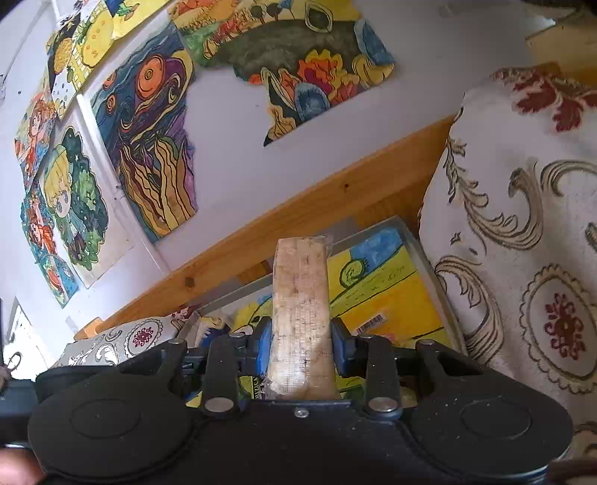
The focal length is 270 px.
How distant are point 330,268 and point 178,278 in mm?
253

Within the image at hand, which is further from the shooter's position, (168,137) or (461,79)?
(168,137)

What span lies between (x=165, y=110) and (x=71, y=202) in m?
0.36

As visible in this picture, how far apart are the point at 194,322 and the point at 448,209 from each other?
40.0cm

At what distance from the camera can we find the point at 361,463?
0.04 m

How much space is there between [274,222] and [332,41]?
29.3 cm

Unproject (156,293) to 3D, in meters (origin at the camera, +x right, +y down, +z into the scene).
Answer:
(-0.262, 0.065, 0.452)

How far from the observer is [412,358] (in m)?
0.09

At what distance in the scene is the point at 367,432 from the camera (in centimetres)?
4.8

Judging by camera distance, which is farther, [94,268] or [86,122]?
[94,268]

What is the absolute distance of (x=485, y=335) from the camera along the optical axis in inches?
5.27

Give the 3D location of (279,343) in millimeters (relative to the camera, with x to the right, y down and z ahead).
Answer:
(-10, 40, 125)

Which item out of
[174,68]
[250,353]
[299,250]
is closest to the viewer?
[250,353]

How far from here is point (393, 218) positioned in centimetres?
32.7

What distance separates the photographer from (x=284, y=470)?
1.51 inches

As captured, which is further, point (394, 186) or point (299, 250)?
point (394, 186)

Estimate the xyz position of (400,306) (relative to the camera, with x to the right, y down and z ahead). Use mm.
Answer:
(91, 47, 247)

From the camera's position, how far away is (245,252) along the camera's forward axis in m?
0.40

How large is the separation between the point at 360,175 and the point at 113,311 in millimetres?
655

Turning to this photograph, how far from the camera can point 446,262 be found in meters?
0.19

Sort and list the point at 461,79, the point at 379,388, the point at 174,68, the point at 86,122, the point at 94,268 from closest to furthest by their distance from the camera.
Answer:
the point at 379,388, the point at 461,79, the point at 174,68, the point at 86,122, the point at 94,268

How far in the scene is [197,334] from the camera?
0.41 m

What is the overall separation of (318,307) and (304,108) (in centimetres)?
34.2
